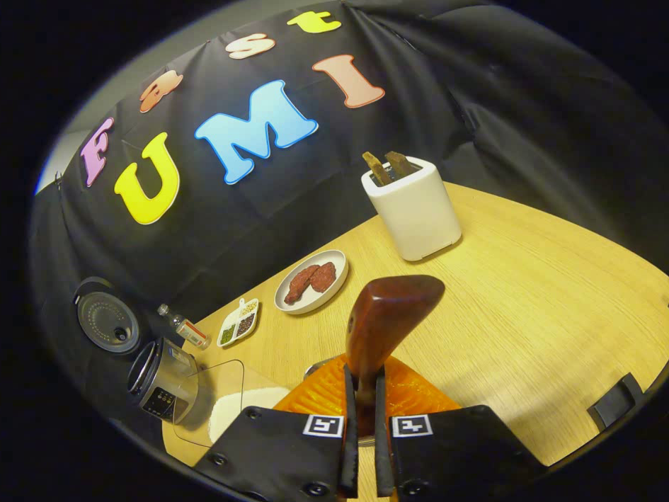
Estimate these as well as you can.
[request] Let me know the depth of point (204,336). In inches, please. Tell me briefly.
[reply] From where the picture was taken, point (204,336) is about 21.6in away.
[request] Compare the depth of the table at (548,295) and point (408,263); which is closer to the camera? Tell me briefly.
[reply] Of the table at (548,295) and point (408,263), nearest the camera position is the table at (548,295).
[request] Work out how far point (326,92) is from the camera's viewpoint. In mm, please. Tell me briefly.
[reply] Seen from the camera, point (326,92) lies at a depth of 614mm.
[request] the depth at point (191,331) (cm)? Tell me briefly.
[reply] Point (191,331) is at a depth of 51.9cm.
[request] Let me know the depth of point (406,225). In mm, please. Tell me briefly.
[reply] The distance from the camera to point (406,225) is 320mm.
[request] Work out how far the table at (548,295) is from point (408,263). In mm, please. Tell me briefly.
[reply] The Euclidean distance from the table at (548,295) to point (408,263) measures 248mm.
